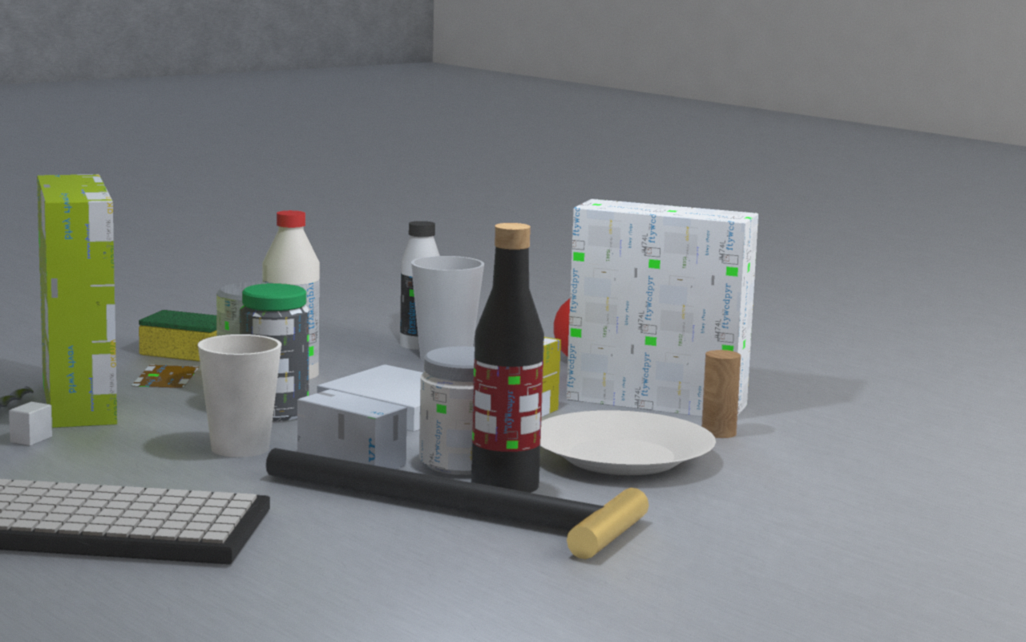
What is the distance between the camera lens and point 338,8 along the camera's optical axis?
517.4 cm

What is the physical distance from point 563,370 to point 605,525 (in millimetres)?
565

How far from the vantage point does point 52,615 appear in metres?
1.321

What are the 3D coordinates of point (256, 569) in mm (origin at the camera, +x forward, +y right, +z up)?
(1421, -196, -189)

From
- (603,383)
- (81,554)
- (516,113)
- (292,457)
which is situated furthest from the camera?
(516,113)

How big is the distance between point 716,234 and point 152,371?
615mm

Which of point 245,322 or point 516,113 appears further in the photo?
point 516,113

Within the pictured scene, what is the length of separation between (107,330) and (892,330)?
0.984 meters

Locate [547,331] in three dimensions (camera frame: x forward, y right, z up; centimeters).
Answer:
(220.7, 4.1, -1.2)

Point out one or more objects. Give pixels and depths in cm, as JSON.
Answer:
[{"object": "cup", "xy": [240, 392], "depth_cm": 167.2}, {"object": "box", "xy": [353, 428], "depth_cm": 165.3}]

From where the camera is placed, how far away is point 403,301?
2098 mm

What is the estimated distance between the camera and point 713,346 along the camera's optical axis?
184.8 cm

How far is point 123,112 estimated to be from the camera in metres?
4.088

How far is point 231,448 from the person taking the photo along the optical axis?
1.691 meters

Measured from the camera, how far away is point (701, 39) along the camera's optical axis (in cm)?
463.3

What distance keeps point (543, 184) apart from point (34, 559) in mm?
1943

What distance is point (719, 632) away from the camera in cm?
132.6

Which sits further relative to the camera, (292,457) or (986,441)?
(986,441)
